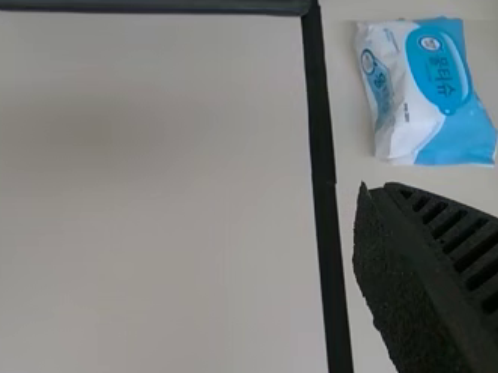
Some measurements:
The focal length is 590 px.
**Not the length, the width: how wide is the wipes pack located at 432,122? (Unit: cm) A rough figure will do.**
8 centimeters or so.

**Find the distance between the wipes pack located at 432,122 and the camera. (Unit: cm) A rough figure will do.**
About 44 centimeters.

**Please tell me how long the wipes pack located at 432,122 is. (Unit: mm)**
I'd say 118 millimeters.

